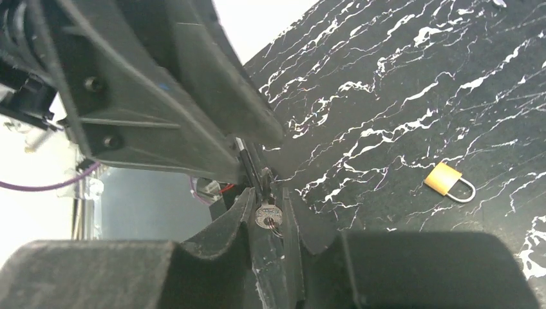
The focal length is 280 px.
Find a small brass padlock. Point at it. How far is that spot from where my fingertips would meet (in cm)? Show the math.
Where the fingertips would meet: at (258, 190), depth: about 14.9 cm
Small brass padlock: at (442, 178), depth: about 36.8 cm
Forward = object depth - fingertip depth = 36.8 - 14.9 = 21.9 cm
Right of the fingertips: about 23.3 cm
Down from the fingertips: about 1.1 cm
Straight-line distance = sqrt(forward^2 + right^2 + down^2) = sqrt(21.9^2 + 23.3^2 + 1.1^2) = 32.0 cm
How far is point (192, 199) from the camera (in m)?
0.62
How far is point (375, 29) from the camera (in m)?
0.52
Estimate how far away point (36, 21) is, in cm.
11.2
